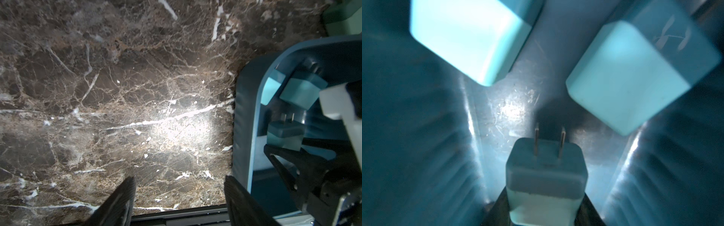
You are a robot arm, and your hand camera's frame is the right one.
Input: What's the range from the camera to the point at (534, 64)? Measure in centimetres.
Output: 8.2 cm
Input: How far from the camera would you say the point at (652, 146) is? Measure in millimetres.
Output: 97 mm
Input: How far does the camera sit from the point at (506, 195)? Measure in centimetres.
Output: 8.2 cm
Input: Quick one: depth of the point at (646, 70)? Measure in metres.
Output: 0.052 m
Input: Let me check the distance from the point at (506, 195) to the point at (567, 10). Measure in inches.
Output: 4.2 in
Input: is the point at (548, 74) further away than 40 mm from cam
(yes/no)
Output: yes
